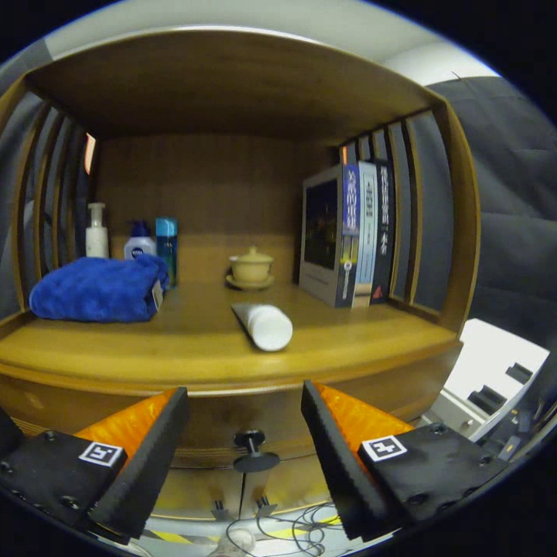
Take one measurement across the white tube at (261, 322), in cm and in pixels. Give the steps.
Physical size: about 3.6 cm
Edge pixels: (248, 332), (280, 310)
Size in pixels = sqrt((280 - 248)^2 + (332 - 310)^2) = 39 px
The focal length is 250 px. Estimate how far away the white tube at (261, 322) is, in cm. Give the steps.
Distance = focal length * physical size / size in pixels = 250 * 3.6 / 39 = 23.1 cm
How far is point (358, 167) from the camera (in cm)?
31.9
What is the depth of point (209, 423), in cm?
17.1
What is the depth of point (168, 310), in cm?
34.2
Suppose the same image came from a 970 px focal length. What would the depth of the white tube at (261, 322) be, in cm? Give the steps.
Distance = focal length * physical size / size in pixels = 970 * 3.6 / 39 = 89.5 cm
